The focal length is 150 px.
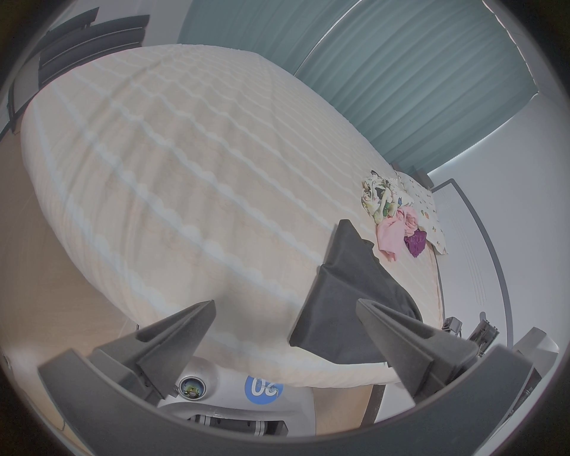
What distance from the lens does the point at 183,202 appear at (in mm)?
163

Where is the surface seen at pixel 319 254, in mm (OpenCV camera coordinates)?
(58, 44, 249)

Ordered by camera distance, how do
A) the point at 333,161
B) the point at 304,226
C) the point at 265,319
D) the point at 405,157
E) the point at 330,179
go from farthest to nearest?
the point at 405,157, the point at 333,161, the point at 330,179, the point at 304,226, the point at 265,319

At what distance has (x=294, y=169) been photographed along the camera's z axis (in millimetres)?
307

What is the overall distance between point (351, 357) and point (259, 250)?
21.5cm

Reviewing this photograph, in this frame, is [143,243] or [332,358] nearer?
[143,243]

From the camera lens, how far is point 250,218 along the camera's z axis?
20.6 centimetres

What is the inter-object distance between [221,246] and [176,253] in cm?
4.9

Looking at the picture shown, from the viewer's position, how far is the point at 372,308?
0.074m

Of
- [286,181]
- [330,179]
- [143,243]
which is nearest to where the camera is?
[143,243]

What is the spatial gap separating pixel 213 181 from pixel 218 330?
18.4cm

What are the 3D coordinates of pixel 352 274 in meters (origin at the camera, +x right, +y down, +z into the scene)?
(0.114, 0.078, 0.241)

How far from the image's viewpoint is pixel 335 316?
0.617 feet

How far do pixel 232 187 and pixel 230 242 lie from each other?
3.22 inches

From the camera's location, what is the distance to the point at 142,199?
5.31 inches

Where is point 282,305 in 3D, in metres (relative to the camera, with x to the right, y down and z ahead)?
(-0.002, 0.095, 0.176)

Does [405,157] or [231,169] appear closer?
[231,169]

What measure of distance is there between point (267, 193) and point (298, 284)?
0.144 meters

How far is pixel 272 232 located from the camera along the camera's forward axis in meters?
0.216

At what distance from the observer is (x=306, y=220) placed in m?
0.265

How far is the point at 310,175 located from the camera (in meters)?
0.330

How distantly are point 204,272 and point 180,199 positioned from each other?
0.092 meters

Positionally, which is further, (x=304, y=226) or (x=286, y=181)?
(x=286, y=181)
